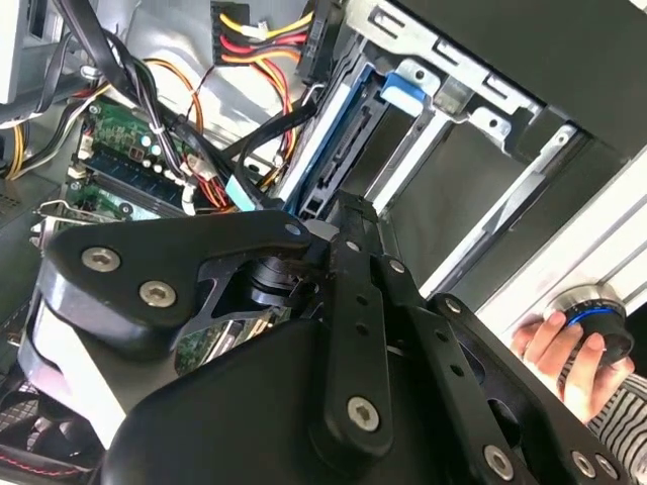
Is the spot at [448, 150] at a shallower depth than the spot at [363, 361]?
Answer: No.
Judge whether the spot at [149, 390] lies more than 96 mm away from the camera.
Answer: No.
Okay, the spot at [320, 426] versus the spot at [216, 167]: which one's closer to the camera?
Answer: The spot at [320, 426].
Which one is deeper in the image, the spot at [476, 143] or the spot at [632, 182]?
Answer: The spot at [632, 182].
Distance of the spot at [363, 361] relative to the spot at [476, 143] in mm? A rough figure will do.
Answer: 210 mm.
How far apart are the spot at [632, 182] and the spot at [149, 390] in real space, point to point in mm? A rough figure will do.
Answer: 407 mm.
